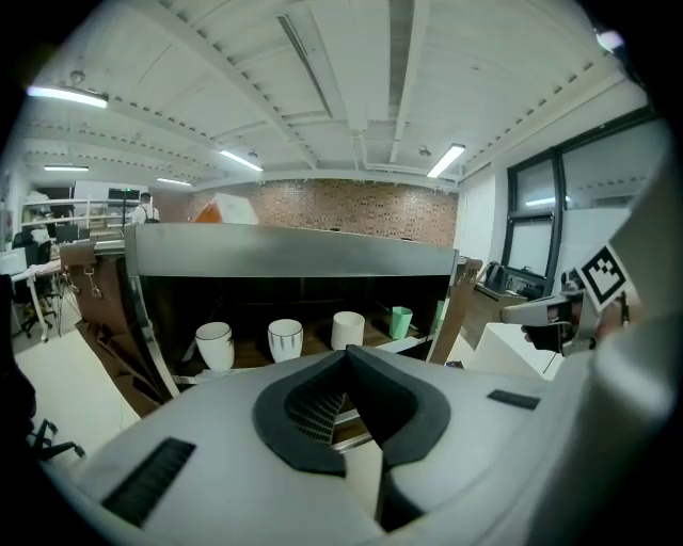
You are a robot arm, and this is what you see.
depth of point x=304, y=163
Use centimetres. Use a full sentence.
The distance from the camera to point x=304, y=163 is 331.3 cm.
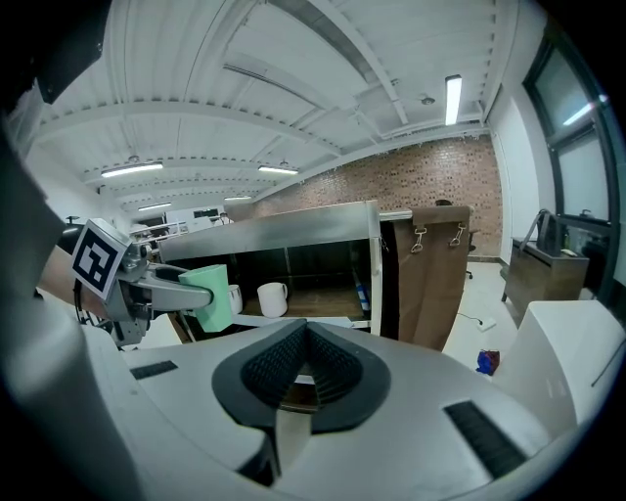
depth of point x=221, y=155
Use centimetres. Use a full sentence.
The distance from the camera to point x=221, y=155 is 266.9 cm.
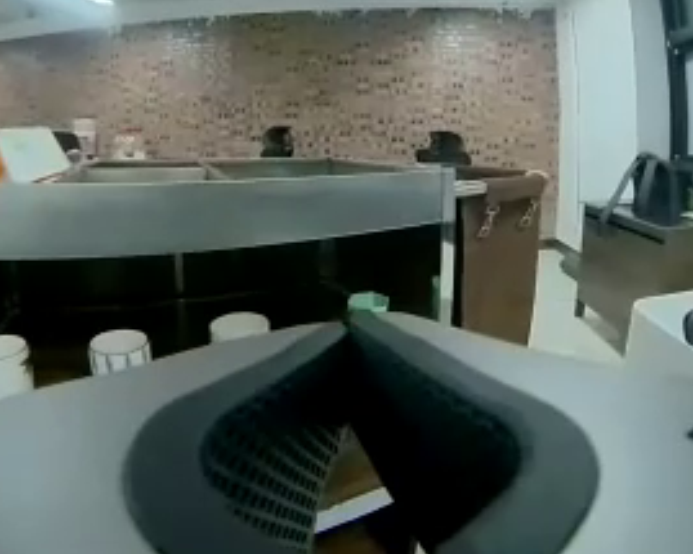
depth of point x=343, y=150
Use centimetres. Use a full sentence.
The distance from the camera to point x=343, y=150 is 365.6 cm.
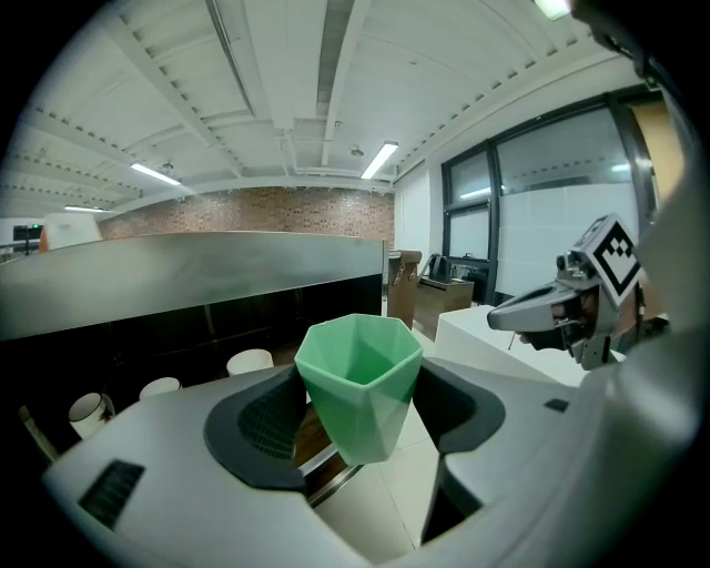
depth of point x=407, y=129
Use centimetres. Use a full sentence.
The distance from the camera to point x=407, y=129 is 192.8 cm.
